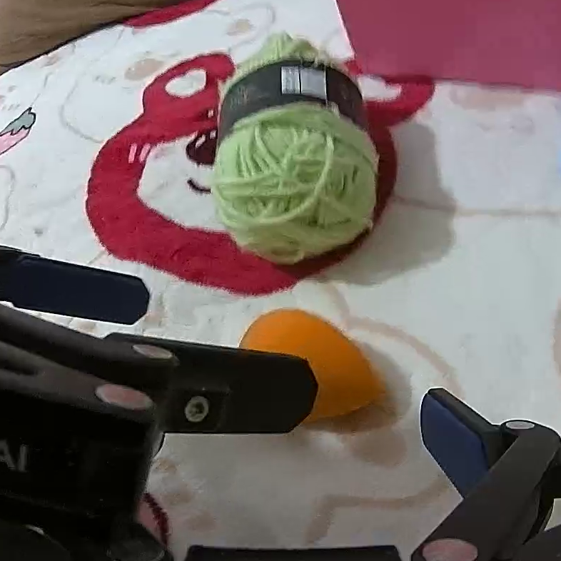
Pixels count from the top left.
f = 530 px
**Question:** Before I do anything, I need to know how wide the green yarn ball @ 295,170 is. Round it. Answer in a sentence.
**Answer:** The green yarn ball @ 295,170 has a width of 7 centimetres.

